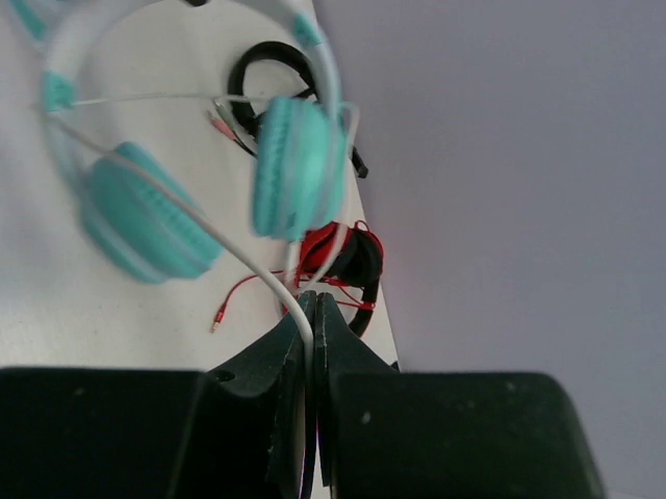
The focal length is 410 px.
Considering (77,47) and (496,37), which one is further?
(496,37)

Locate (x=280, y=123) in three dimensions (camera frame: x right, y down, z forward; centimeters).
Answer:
(-3.0, -7.5, 23.2)

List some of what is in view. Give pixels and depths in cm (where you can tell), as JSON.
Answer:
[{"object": "thin white cable", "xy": [235, 247]}, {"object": "ear cups", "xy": [298, 165], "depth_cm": 23.0}]

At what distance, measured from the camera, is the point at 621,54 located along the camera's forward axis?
0.45 meters

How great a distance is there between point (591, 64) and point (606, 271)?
0.827 feet

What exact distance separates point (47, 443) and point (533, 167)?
0.60m

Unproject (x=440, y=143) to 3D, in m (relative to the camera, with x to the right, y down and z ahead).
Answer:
(0.162, -0.168, 0.612)

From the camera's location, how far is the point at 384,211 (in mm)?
704

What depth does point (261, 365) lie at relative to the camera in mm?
80

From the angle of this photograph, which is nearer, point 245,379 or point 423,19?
point 245,379

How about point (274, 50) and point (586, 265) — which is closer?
point (586, 265)

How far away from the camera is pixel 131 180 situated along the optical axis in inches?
8.69

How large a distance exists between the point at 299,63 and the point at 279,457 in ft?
2.02

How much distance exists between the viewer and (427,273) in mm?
679

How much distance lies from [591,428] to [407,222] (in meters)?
0.40

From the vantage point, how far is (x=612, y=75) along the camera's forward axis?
463 mm

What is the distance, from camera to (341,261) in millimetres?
537

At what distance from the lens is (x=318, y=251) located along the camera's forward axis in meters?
0.54
